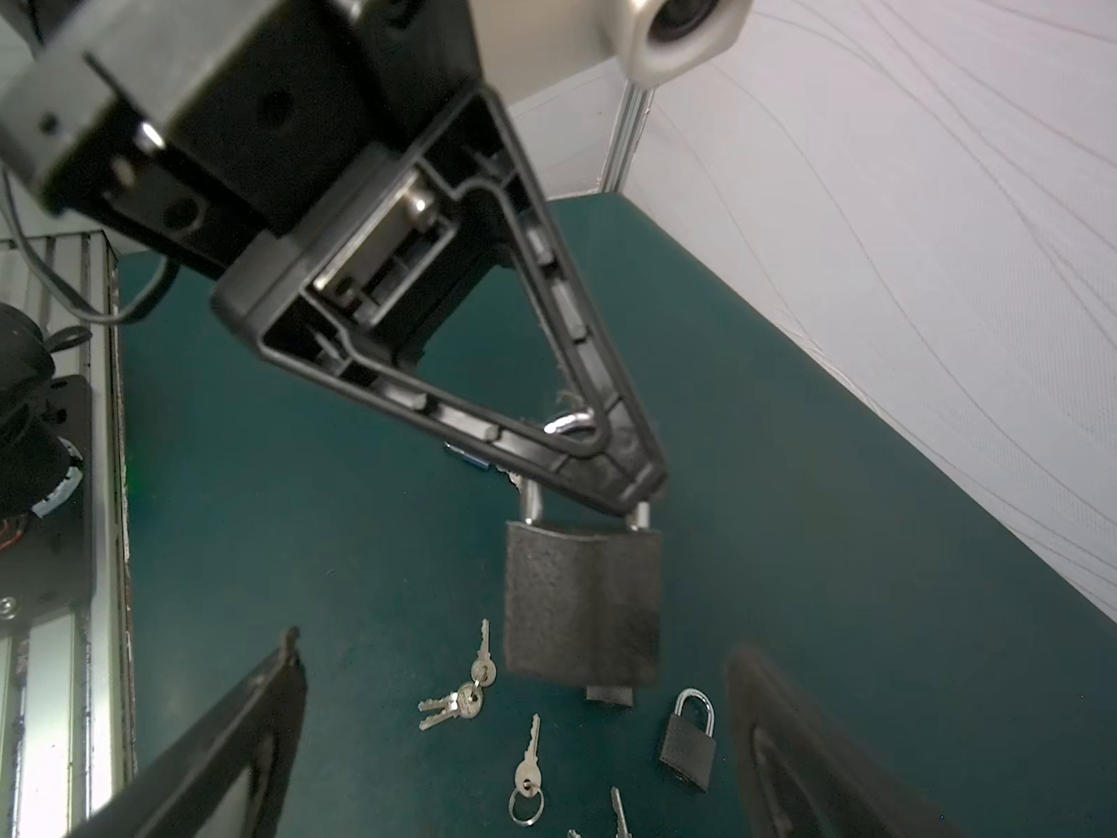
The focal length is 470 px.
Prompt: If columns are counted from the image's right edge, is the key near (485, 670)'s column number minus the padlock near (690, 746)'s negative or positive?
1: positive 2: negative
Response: 1

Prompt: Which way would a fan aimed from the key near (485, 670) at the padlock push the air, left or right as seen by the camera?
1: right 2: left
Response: 1

